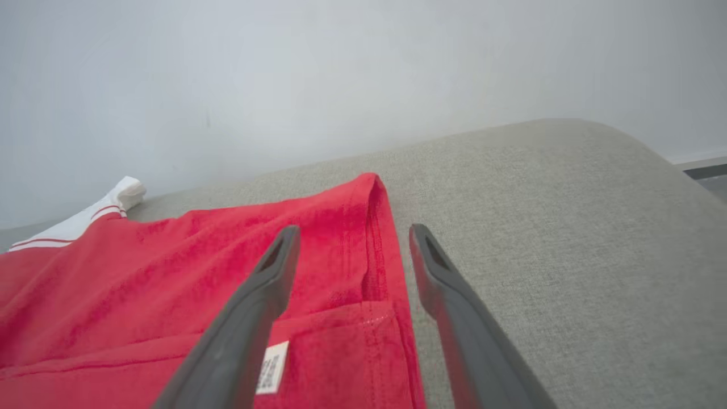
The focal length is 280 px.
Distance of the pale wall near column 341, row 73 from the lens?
The pale wall near column 341, row 73 sits 17.0 inches from the camera.
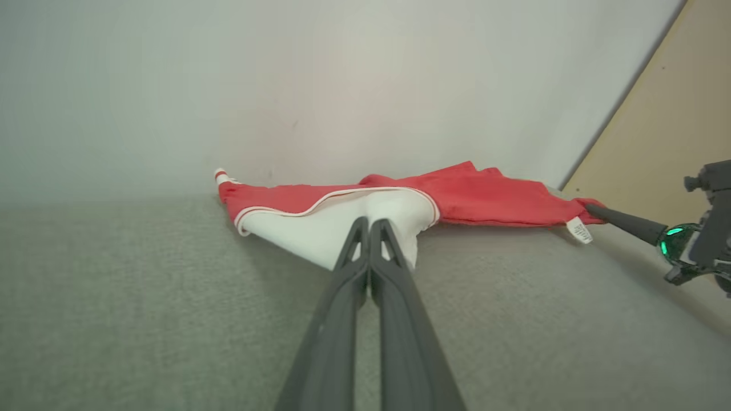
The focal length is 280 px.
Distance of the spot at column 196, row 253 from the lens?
The spot at column 196, row 253 sits 5.9 inches from the camera.
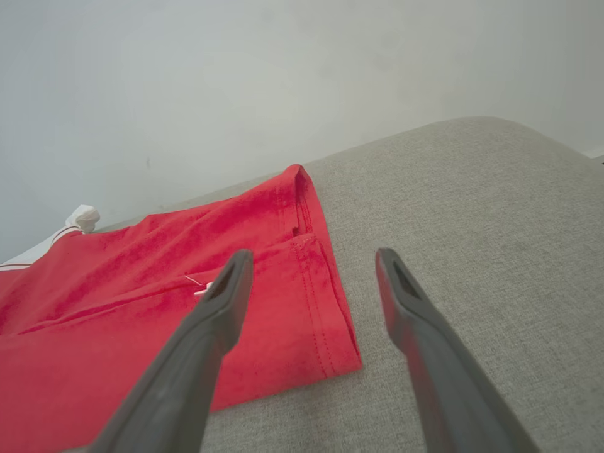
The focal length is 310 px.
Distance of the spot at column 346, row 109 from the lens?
The spot at column 346, row 109 sits 21.7 inches from the camera.
